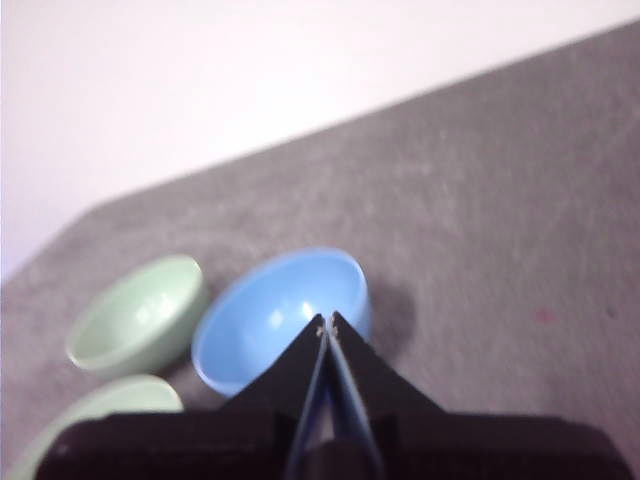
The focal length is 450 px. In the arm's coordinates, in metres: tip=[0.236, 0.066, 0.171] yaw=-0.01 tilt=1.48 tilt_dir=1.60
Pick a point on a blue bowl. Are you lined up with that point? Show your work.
Blue bowl: at (269, 315)
Spot straight below the gripper: below the picture
Gap right in the picture ≈ -0.098 m
Gap up in the picture ≈ 0.204 m
Picture right, in the arm's axes = (cos(yaw), sin(yaw)) = (cos(-0.01), sin(-0.01)) = (1.000, -0.010)
Picture up, in the arm's axes = (-sin(yaw), cos(yaw)) = (0.010, 1.000)
Move = gap right * picture right + gap up * picture up = -0.098 * (1.000, -0.010) + 0.204 * (0.010, 1.000) = (-0.096, 0.205) m
Goal = tip + move = (0.236, 0.066) + (-0.096, 0.205) = (0.140, 0.271) m
Distance to move = sqrt((-0.096)^2 + 0.205^2) = 0.226 m
Lined up (within 0.02 m)? 0.226 >= 0.02, so no
